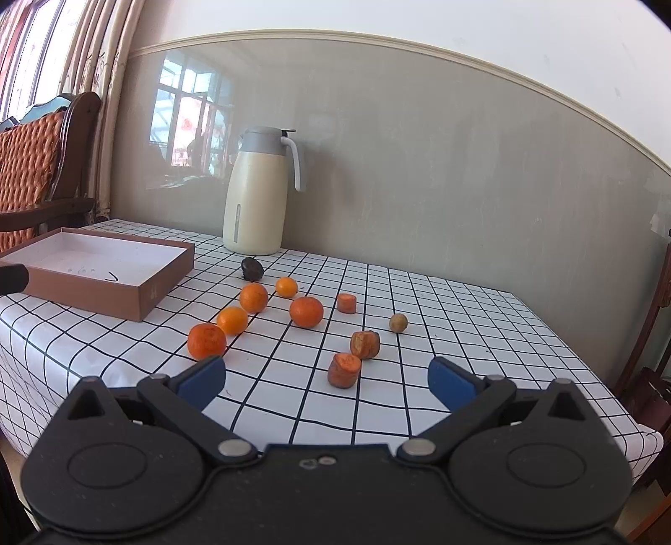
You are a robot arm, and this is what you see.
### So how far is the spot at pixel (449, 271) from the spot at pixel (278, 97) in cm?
60.9 cm

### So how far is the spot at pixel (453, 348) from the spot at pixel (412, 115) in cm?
54.1 cm

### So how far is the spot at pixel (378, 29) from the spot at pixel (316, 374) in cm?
80.1 cm

